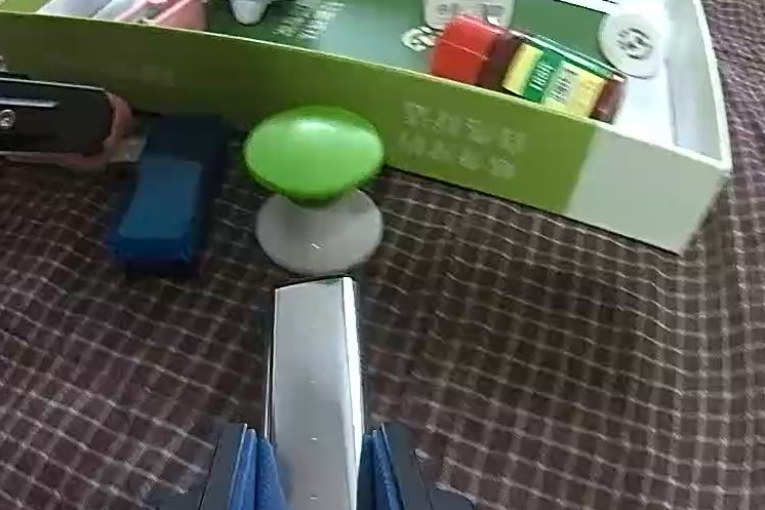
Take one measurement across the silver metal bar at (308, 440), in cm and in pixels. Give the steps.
Real span ≈ 1.7 cm
Endpoints: (270, 440), (361, 440)
Apparent span = 361 - 270 = 91 px
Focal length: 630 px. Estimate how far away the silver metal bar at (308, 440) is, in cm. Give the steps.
Depth = focal length * real span / apparent span = 630 * 1.7 / 91 = 11.8 cm
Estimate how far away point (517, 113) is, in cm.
14.7
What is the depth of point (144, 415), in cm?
13.7
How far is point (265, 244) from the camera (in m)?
0.167
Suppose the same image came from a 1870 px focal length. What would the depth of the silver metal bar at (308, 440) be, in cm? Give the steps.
Depth = focal length * real span / apparent span = 1870 * 1.7 / 91 = 34.9 cm
